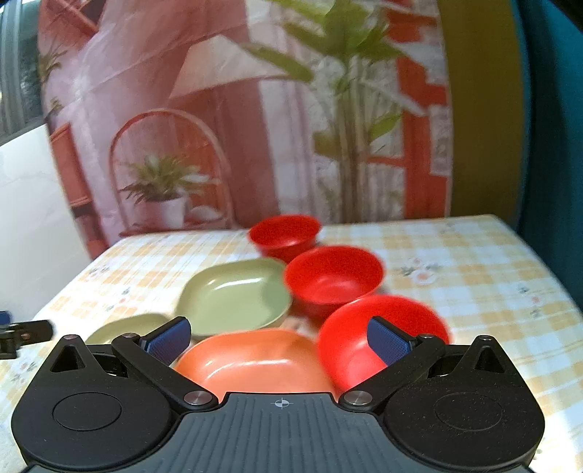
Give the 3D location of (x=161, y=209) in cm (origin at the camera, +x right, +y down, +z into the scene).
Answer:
(-34.8, -13.2, 73.2)

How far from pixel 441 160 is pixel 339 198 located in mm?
252

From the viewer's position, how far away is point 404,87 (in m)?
0.43

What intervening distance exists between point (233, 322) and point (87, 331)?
0.853ft

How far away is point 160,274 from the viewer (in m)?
0.48

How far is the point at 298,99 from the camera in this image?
1.647ft

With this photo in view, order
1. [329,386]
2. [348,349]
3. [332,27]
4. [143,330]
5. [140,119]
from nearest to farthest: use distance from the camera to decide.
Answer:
[329,386], [348,349], [143,330], [332,27], [140,119]

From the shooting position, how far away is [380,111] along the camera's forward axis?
0.47 meters

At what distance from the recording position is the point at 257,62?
0.47 m

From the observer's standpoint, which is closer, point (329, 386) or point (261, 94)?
point (329, 386)

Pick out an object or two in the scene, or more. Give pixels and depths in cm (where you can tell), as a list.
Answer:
- teal curtain [547,127]
- orange plate [255,358]: 27.2 cm

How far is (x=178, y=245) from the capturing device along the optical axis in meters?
0.58

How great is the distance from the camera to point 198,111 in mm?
557

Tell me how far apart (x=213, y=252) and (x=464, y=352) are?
1.610ft

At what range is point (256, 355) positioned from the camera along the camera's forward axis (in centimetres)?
27.4

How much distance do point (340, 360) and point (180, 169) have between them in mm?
613

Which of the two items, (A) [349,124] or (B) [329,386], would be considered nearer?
(B) [329,386]

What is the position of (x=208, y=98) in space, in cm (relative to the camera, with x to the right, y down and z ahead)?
(-16.8, -35.9, 53.5)
